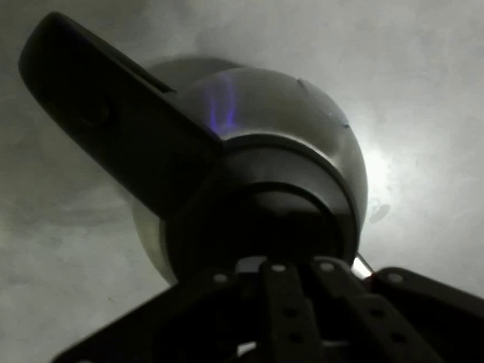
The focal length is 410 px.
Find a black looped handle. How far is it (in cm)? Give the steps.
Position in the image: (96, 92)
Edge pixels: (33, 32), (199, 185)
Span in the image = √((199 - 33)² + (185 - 32)²) = 226 px
Actual span ≈ 10.0 cm
Distance from the camera = focal length · actual span / span in the image = 410 · 10.0 / 226 = 18.1 cm
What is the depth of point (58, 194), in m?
0.416
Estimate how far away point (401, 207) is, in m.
0.389
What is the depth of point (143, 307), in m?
0.107
